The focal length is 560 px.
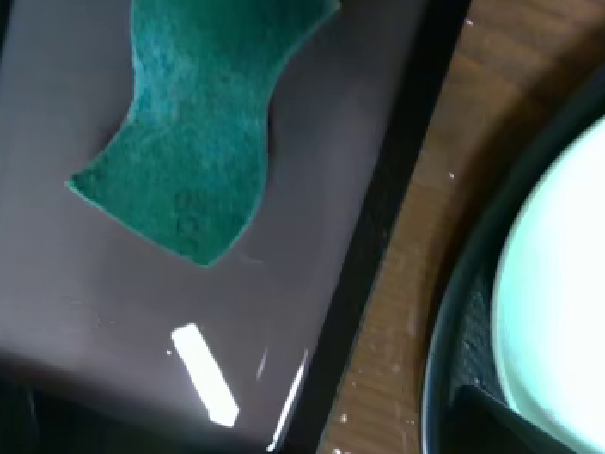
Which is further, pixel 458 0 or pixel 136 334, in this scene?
pixel 136 334

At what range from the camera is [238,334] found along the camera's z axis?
25.2cm

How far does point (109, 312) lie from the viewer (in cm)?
25.0

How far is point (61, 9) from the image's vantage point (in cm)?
22.8

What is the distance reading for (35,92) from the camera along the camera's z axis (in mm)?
234

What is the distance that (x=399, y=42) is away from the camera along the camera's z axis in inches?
9.12

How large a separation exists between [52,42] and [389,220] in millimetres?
162

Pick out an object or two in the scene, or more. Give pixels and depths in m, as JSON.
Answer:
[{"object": "green sponge", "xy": [200, 95], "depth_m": 0.205}]

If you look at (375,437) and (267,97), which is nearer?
(267,97)

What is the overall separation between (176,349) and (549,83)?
19.6cm

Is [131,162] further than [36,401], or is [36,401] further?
[36,401]

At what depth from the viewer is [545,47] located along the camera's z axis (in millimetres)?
235

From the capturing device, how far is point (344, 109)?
0.236 meters

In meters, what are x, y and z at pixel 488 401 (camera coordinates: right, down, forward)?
(0.027, 0.026, 0.086)

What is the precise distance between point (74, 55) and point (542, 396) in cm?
24.9

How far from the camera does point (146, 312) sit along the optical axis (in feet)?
0.820

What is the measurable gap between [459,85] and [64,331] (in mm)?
206

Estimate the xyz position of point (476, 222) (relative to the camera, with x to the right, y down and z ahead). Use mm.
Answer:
(68, -2, 231)
